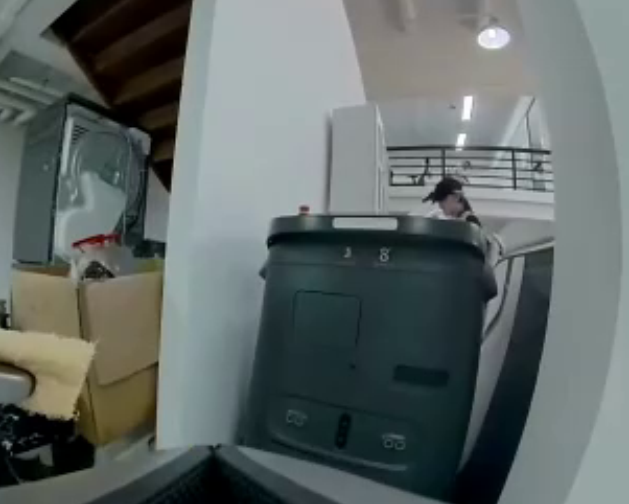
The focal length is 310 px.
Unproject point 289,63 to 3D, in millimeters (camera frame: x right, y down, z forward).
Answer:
(-73, -824, 1325)

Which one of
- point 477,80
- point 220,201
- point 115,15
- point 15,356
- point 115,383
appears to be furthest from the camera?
point 477,80

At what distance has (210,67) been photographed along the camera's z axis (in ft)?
2.632

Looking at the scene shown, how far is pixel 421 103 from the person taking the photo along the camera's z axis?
526.1 centimetres

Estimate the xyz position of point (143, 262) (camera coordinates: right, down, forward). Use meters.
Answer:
(-0.652, 0.027, 1.094)

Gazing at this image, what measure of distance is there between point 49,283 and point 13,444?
1.366 ft

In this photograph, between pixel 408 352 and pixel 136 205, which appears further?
pixel 136 205

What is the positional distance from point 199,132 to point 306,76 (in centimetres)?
96.1

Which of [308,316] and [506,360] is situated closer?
[308,316]

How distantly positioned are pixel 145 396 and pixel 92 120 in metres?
1.389

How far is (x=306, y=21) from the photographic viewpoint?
156.8 cm

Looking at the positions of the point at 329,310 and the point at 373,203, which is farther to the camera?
the point at 373,203

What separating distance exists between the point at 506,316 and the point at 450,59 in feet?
16.221

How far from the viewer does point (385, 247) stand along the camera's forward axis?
704mm

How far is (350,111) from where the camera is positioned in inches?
72.54

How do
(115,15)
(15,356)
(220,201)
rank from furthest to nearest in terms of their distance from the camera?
(115,15)
(220,201)
(15,356)

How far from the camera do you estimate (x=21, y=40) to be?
4.473 feet

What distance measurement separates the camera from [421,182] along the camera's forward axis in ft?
18.957

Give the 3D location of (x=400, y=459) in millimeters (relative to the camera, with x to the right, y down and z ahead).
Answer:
(215, 446, 633)

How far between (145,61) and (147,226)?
1131 millimetres

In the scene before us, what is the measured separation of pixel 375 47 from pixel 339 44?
8.776ft

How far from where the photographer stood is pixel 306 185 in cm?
151.3

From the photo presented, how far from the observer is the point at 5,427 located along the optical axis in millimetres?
402
